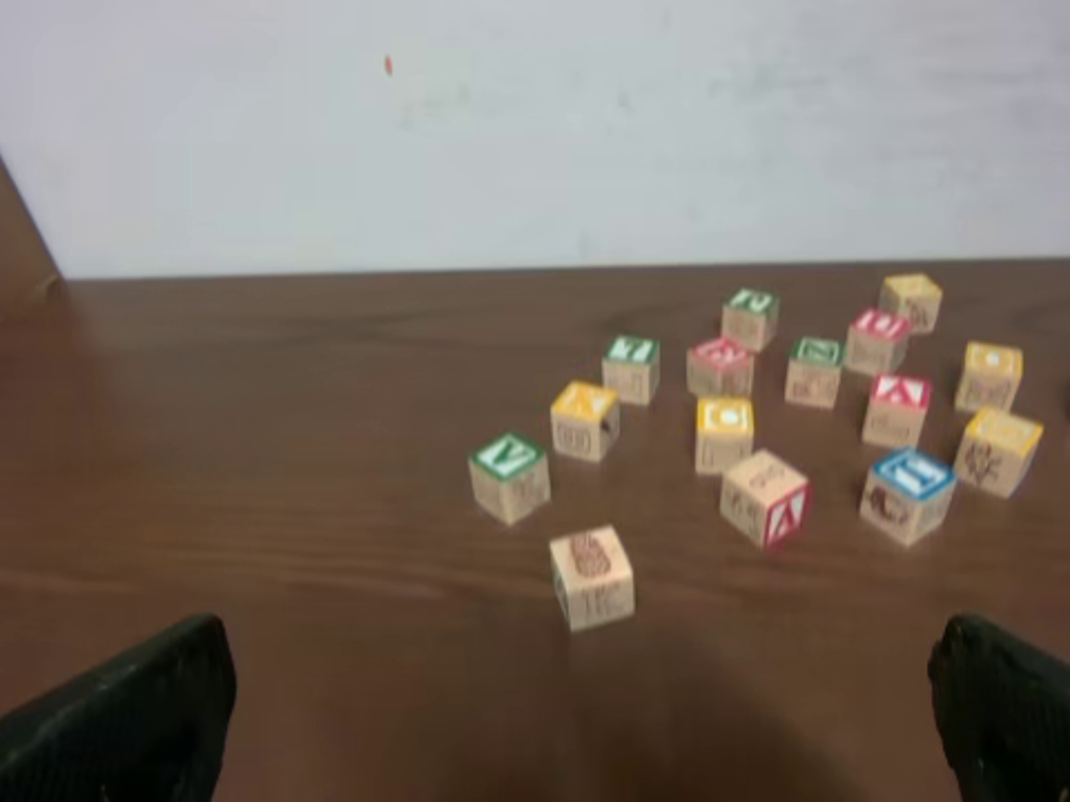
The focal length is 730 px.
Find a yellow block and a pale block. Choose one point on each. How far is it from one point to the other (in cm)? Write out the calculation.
Yellow block: pixel (1013, 433), depth ≈ 36.5 cm
Pale block: pixel (587, 404), depth ≈ 40.7 cm
Gap across the image ≈ 21.6 cm
Depth gap = 40.7 - 36.5 = 4.2 cm
Straight-line distance = √(gap across the image² + depth gap²) = √(21.6² + 4.2²) = 22.0 cm
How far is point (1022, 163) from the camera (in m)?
0.550
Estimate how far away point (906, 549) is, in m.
0.347
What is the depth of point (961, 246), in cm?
59.2
